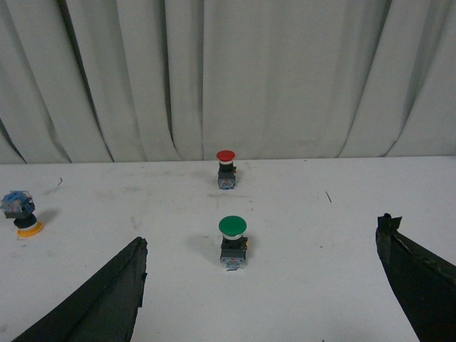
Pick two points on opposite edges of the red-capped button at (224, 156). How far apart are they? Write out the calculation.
Real size ≈ 3.6 cm
Edge pixels: (216, 156), (234, 156)
Apparent size = 234 − 216 = 18 px
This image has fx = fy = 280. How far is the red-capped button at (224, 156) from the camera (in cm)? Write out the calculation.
Distance from the camera = focal length × real size ÷ apparent size = 280 × 3.6 ÷ 18 = 56.0 cm
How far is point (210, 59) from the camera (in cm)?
55.7
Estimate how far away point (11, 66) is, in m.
0.570
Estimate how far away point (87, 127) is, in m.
0.650
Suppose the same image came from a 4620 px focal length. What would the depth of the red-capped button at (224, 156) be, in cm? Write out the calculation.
Distance from the camera = focal length × real size ÷ apparent size = 4620 × 3.6 ÷ 18 = 924.0 cm
